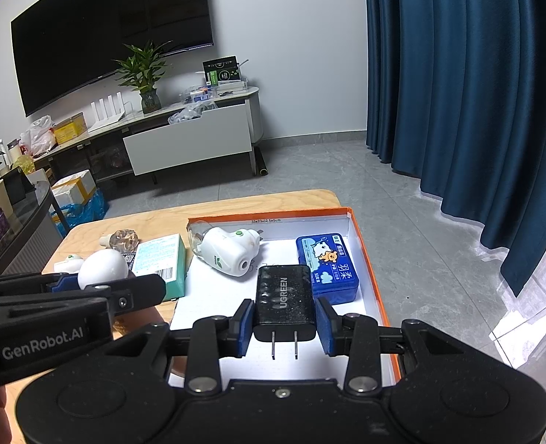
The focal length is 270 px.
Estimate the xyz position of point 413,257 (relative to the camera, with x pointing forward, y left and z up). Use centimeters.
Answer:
(84.5, -47.8, -11.5)

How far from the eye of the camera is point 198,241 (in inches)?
13.98

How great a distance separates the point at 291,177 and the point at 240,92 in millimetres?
513

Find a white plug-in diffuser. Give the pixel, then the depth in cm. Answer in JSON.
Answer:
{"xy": [226, 253], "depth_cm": 31.3}

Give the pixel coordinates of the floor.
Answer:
(520, 323)

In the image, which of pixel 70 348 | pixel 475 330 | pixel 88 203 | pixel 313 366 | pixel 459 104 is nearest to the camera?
pixel 70 348

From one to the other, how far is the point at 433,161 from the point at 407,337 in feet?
3.972

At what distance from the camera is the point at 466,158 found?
0.820m

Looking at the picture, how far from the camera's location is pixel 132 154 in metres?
1.162

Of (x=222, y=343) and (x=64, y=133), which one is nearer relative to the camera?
(x=222, y=343)

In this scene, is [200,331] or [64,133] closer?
[200,331]

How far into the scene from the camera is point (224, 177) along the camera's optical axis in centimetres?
147.7

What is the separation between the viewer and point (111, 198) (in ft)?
4.828

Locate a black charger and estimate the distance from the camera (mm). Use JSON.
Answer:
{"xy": [284, 297], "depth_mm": 138}

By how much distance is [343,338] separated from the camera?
3.55 inches

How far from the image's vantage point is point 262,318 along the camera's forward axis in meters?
0.127

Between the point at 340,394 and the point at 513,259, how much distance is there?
93.6cm

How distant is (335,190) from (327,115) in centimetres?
65.1

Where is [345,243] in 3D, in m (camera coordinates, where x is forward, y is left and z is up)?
(0.320, -0.086, -0.025)

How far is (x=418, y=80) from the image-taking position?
101.8 centimetres

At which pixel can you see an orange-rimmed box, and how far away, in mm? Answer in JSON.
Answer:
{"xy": [365, 260], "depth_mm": 281}
